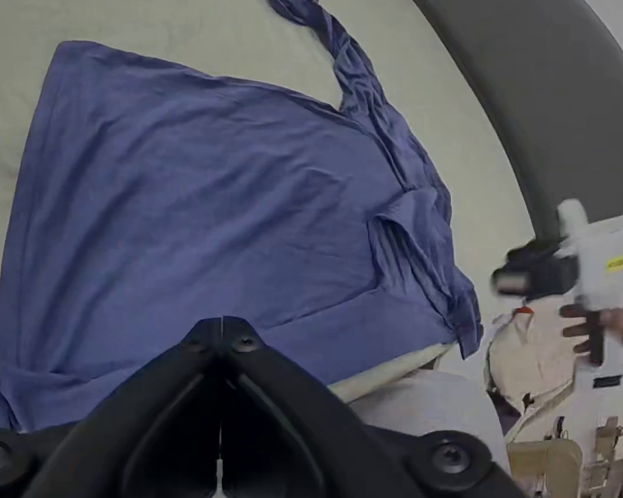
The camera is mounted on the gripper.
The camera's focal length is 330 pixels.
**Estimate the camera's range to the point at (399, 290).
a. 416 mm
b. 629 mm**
a

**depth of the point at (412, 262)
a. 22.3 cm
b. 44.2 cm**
b

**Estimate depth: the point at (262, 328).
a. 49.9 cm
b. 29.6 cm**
b

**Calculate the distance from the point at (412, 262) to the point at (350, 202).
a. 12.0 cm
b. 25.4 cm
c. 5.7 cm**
a

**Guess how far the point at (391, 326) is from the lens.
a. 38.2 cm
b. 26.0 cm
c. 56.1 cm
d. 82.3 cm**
a

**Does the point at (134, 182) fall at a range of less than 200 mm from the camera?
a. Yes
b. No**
b

